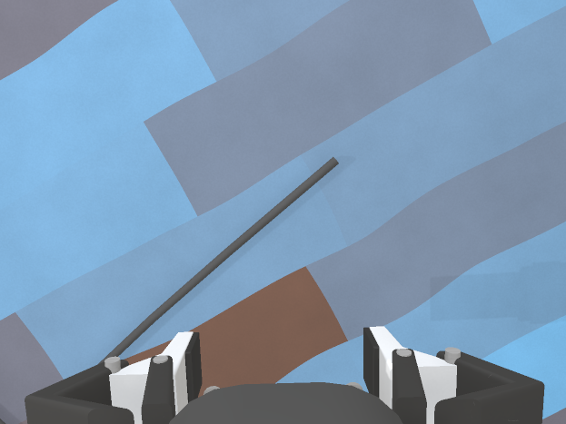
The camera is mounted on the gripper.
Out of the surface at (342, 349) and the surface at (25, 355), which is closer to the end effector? surface at (342, 349)
